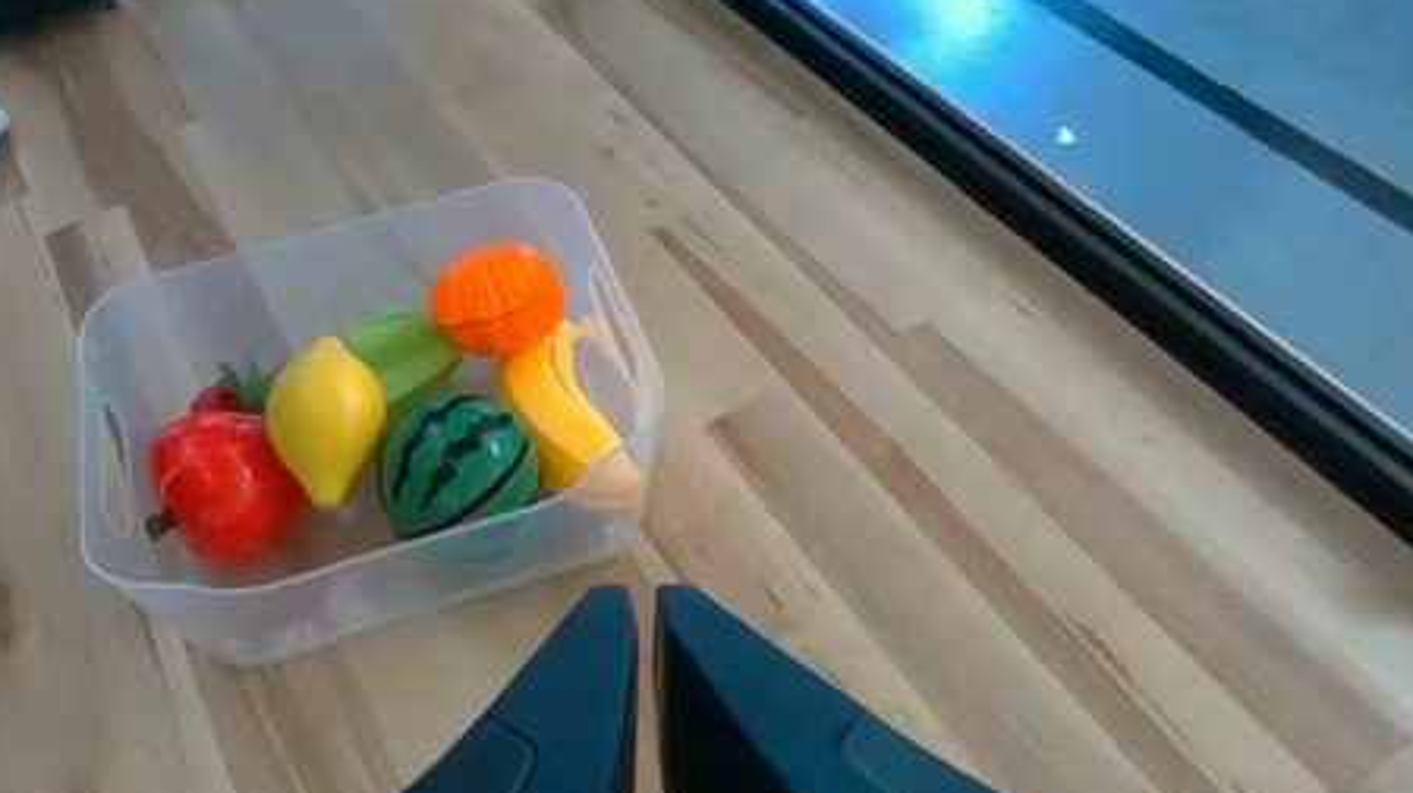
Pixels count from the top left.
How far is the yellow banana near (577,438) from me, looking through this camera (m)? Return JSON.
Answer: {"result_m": 0.386}
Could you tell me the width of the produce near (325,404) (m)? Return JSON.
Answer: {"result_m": 0.045}
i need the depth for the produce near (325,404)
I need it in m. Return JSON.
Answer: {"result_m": 0.372}
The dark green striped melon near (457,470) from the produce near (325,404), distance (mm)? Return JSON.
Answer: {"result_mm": 55}
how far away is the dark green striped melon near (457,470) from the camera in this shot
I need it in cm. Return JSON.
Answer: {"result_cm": 36.5}
